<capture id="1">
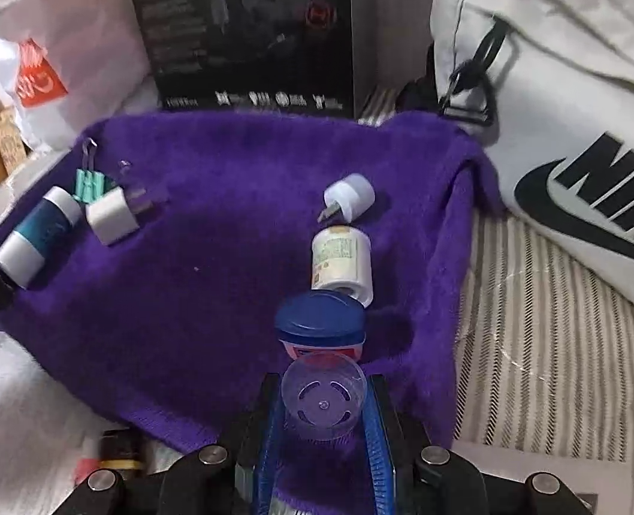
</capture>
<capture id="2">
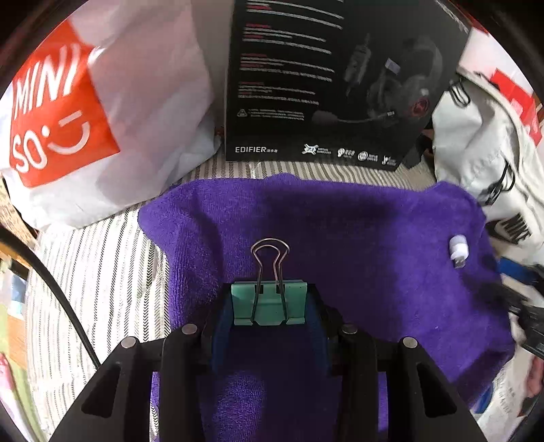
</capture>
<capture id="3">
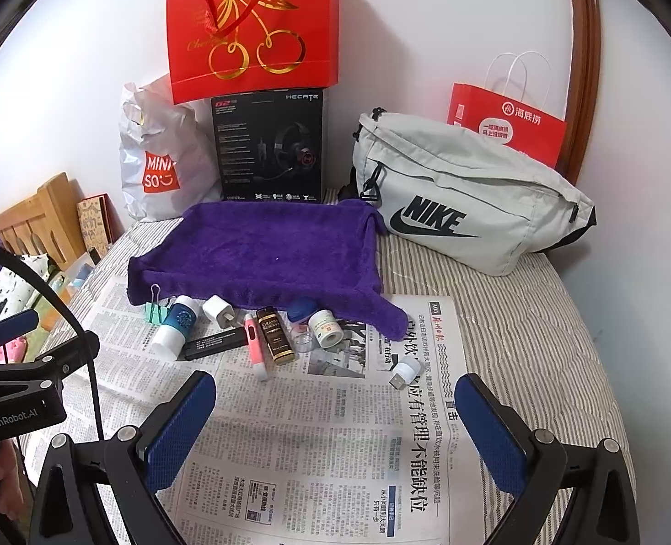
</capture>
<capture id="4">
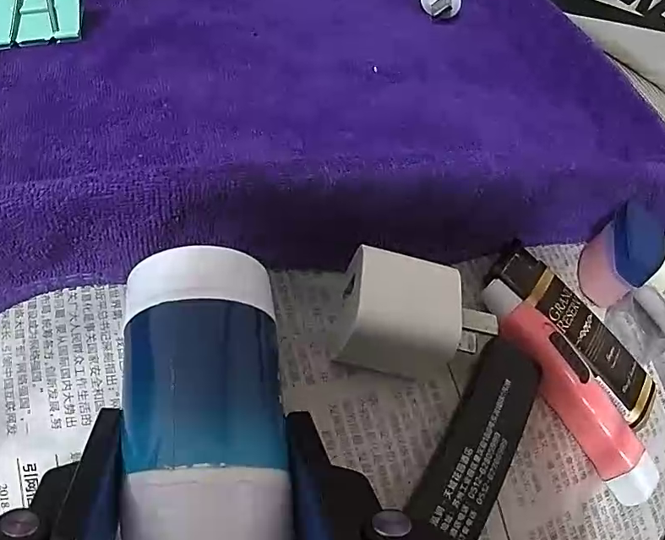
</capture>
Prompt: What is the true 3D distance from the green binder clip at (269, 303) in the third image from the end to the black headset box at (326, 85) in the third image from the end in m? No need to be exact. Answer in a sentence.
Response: The direct distance between the green binder clip at (269, 303) in the third image from the end and the black headset box at (326, 85) in the third image from the end works out to 0.16 m.

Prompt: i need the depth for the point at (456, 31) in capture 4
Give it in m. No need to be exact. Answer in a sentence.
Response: The range from the camera to the point at (456, 31) in capture 4 is 0.26 m.

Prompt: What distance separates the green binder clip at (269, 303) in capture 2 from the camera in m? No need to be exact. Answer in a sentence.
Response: From the look of it, the green binder clip at (269, 303) in capture 2 is 0.11 m from the camera.

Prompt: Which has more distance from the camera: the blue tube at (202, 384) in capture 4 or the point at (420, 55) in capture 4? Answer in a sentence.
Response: Out of the point at (420, 55) in capture 4 and the blue tube at (202, 384) in capture 4, the one further from the camera is the point at (420, 55) in capture 4.

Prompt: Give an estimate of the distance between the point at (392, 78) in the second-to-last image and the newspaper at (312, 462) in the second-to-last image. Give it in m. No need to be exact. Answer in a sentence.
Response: Taking depth into account, the point at (392, 78) in the second-to-last image and the newspaper at (312, 462) in the second-to-last image are 0.63 m apart.

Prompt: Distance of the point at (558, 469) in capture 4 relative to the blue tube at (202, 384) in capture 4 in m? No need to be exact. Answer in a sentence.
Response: The actual distance between the blue tube at (202, 384) in capture 4 and the point at (558, 469) in capture 4 is close to 0.12 m.

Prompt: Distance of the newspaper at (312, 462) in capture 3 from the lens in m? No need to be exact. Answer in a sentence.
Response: Seen from the camera, the newspaper at (312, 462) in capture 3 lies at a depth of 0.20 m.

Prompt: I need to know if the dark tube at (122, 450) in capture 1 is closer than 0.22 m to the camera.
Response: Yes

